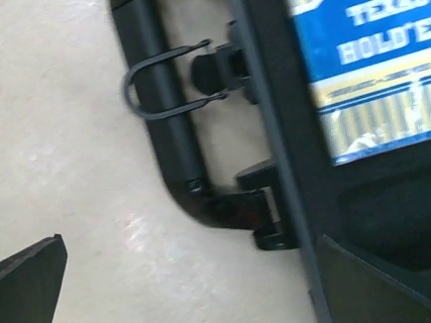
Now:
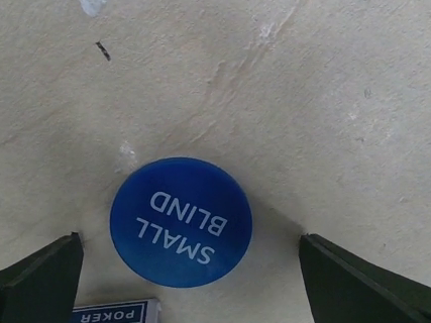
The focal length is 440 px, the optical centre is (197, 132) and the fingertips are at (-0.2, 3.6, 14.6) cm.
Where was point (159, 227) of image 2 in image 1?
out of view
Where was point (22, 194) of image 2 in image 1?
out of view
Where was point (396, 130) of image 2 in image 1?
[59, 167]
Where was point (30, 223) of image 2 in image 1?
out of view
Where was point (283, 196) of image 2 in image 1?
out of view
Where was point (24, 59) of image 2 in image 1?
out of view
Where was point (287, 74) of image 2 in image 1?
out of view
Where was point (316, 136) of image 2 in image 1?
[14, 170]
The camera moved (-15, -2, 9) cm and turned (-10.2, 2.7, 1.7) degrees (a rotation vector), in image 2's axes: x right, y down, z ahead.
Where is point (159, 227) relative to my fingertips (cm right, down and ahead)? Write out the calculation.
Same point in image 1: out of view, so can't triangulate
Depth by eye ≈ 15.0 cm
Right of the camera = (x − centre x) × depth / focal length = (159 − 197) × 15.0 / 440 = -1.3 cm
Down from the camera = (y − centre y) × depth / focal length = (227 − 132) × 15.0 / 440 = 3.2 cm
From the fingertips = (right, down, depth) − fingertips = (-1.3, 3.2, 15.0) − (-0.2, 3.6, 14.6) = (-1.1, -0.4, 0.4) cm
Is that point where the fingertips would close? maybe
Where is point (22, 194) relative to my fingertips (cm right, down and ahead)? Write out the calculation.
Same point in image 1: out of view, so can't triangulate
Depth by eye ≈ 15.2 cm
Right of the camera = (x − centre x) × depth / focal length = (22 − 197) × 15.2 / 440 = -6.0 cm
Down from the camera = (y − centre y) × depth / focal length = (194 − 132) × 15.2 / 440 = 2.1 cm
From the fingertips = (right, down, depth) − fingertips = (-6.0, 2.1, 15.2) − (-0.2, 3.6, 14.6) = (-5.8, -1.5, 0.6) cm
Is that point where the fingertips would close? no
